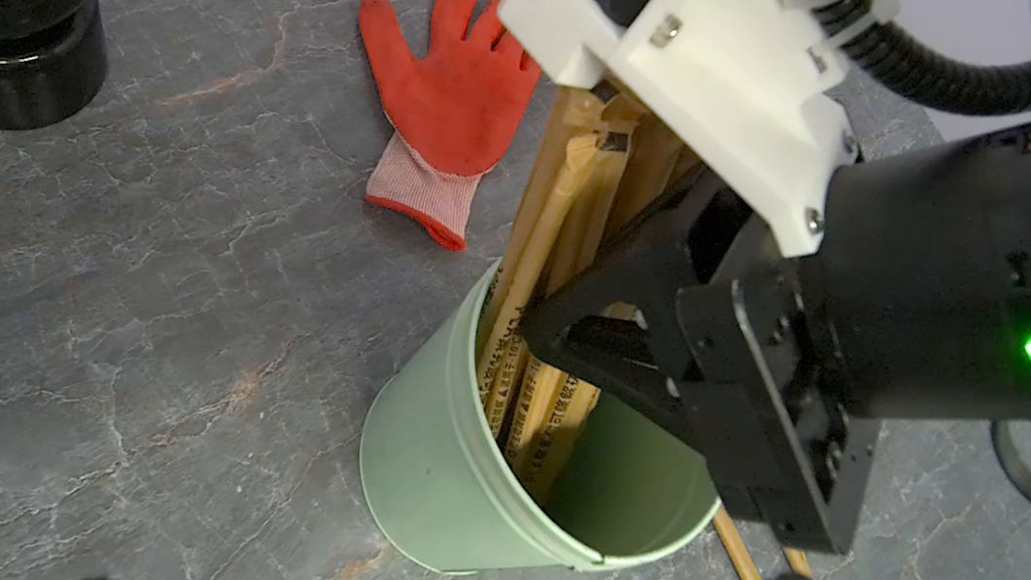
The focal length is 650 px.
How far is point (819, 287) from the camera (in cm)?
13.5
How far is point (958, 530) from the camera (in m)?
0.440
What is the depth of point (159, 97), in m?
0.388
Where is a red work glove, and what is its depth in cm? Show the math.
Location: (455, 101)
Edge pixels: (385, 112), (527, 105)
Size in the image = √((527 − 385)² + (112 − 105)²) = 142 px
Real size ≈ 10.1 cm
Depth = focal length × real size / size in the image = 650 × 10.1 / 142 = 46.2 cm
